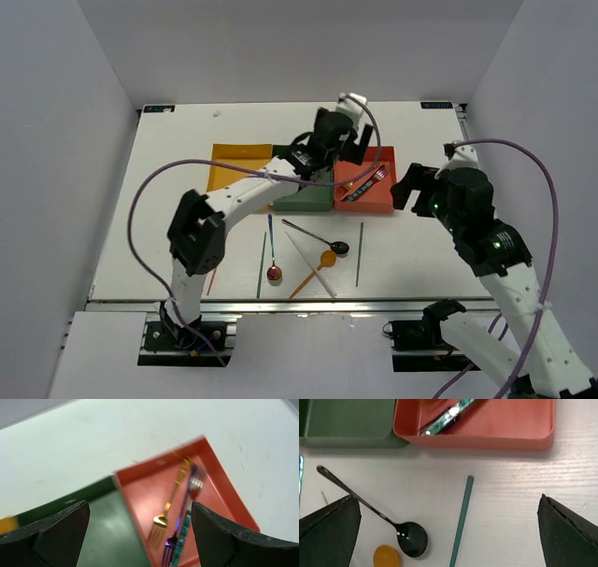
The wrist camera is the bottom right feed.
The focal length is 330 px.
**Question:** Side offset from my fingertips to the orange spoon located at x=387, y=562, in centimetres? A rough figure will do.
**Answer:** left by 9 centimetres

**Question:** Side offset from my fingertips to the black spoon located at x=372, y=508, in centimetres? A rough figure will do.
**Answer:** left by 11 centimetres

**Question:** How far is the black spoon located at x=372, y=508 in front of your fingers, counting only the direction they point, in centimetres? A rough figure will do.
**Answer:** about 15 centimetres

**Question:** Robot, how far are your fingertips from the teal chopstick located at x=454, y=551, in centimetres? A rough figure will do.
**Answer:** about 27 centimetres

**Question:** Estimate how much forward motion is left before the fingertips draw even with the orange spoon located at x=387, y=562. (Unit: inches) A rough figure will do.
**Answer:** about 3 inches

